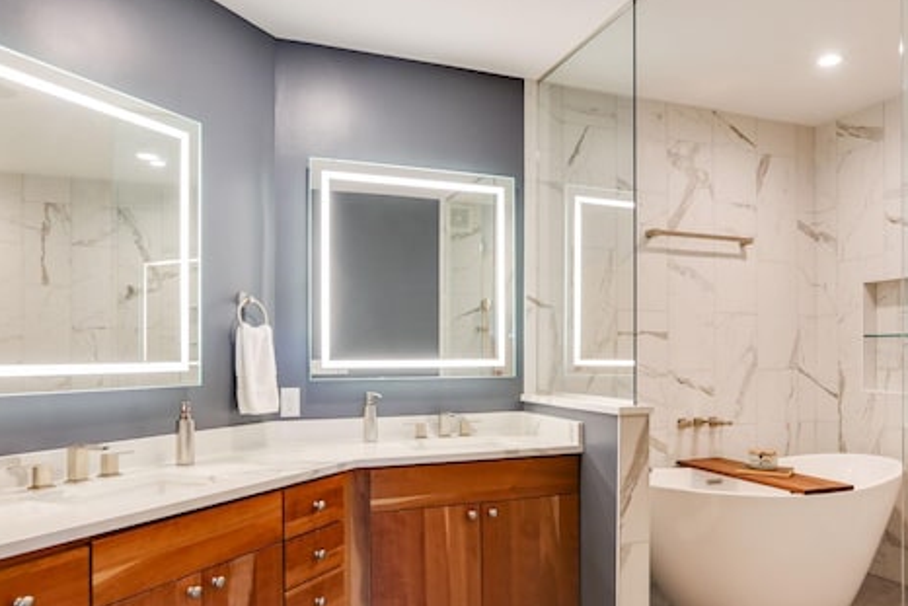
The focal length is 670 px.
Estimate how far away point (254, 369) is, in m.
2.547
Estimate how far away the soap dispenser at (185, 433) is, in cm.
227.0
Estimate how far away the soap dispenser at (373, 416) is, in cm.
284.0
